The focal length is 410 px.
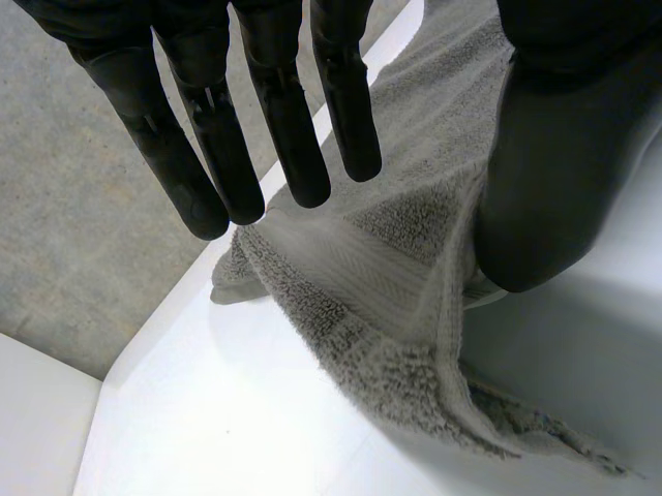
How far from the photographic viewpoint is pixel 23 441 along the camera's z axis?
44.0 cm

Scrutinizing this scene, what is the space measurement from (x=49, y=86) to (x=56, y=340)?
369 mm

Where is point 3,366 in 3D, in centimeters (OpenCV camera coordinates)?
(-42.5, 14.9, 52.1)

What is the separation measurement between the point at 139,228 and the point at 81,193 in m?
0.091

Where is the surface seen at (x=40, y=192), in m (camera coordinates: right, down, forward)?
(-0.409, -0.083, 0.565)

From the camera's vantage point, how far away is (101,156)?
581 millimetres

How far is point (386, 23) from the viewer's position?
0.695 metres

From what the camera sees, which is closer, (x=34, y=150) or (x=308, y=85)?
(x=34, y=150)

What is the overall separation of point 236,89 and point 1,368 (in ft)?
1.646

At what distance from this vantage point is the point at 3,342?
0.561 meters

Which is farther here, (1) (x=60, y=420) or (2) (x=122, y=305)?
(2) (x=122, y=305)

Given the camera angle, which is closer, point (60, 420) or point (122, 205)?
point (60, 420)

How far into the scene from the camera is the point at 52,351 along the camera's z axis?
61.6cm

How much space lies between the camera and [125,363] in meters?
0.580

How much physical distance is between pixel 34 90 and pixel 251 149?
0.975 ft

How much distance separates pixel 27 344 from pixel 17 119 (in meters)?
0.324

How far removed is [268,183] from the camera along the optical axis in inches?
24.87

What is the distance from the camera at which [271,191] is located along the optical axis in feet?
1.931

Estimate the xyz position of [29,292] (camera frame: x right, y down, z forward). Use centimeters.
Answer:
(-44.2, 6.1, 58.8)

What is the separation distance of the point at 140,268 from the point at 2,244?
0.586 feet

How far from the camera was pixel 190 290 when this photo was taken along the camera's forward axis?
22.14 inches
